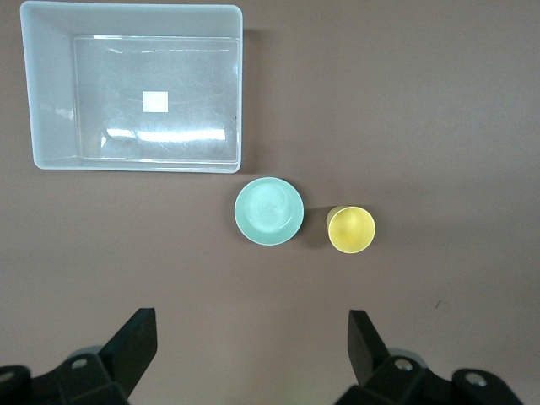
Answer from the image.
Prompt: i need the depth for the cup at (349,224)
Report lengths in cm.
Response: 57.9 centimetres

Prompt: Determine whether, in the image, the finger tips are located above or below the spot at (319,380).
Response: above

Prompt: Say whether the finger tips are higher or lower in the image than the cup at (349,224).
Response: lower

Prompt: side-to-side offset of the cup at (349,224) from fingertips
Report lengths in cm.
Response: 14.6 centimetres right

